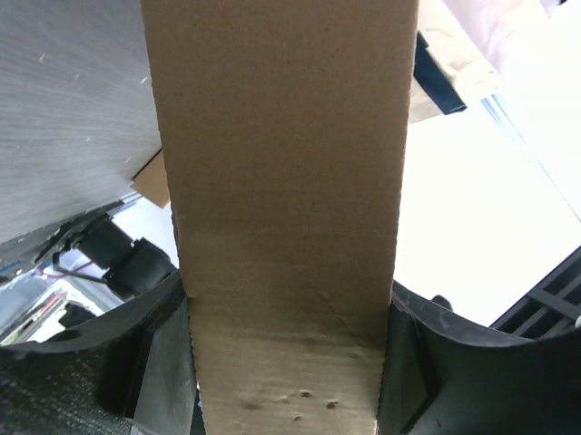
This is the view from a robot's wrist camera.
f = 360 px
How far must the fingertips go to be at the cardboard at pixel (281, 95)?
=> 0.081 m
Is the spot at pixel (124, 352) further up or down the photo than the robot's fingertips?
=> down
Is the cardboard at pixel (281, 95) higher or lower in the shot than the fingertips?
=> higher
